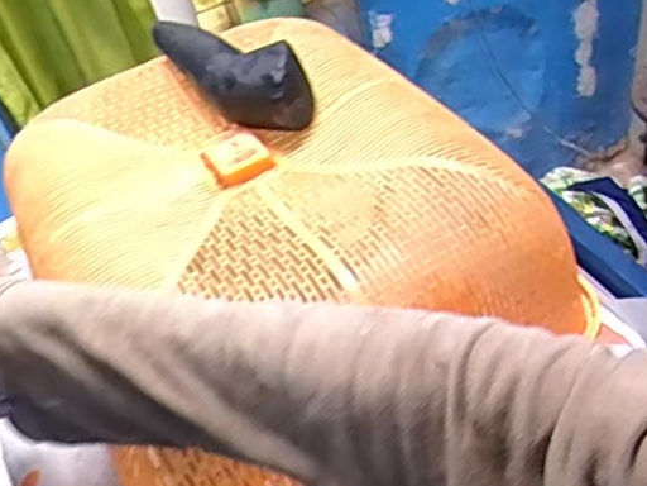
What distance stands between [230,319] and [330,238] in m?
0.119

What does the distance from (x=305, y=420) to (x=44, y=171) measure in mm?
328

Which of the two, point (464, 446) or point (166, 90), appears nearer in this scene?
point (464, 446)

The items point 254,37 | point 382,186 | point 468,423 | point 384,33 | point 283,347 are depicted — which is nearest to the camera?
point 468,423

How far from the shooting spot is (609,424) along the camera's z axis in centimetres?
25.2

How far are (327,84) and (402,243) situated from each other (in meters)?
0.193

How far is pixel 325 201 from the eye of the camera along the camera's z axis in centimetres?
47.8

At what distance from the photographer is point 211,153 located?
0.540 meters

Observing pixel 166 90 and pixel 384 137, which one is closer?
pixel 384 137

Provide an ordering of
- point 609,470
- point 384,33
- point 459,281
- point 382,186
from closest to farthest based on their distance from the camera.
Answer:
point 609,470
point 459,281
point 382,186
point 384,33

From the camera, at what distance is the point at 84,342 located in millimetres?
350

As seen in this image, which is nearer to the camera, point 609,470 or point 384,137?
point 609,470

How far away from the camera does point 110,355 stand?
1.144ft

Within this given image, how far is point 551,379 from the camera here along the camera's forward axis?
280mm

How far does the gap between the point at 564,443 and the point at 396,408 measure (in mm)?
69

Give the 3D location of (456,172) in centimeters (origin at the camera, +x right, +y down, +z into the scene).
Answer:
(8.1, -4.2, 45.6)

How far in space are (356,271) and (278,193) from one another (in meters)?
0.109

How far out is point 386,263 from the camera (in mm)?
419

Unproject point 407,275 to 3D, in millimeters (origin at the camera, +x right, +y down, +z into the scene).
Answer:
(47, 18, 416)

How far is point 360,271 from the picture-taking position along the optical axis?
1.374ft

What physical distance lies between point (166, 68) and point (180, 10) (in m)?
1.590

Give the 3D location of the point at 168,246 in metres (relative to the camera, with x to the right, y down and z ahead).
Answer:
(-0.094, 0.003, 0.474)

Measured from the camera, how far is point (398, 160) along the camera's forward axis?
0.480 m
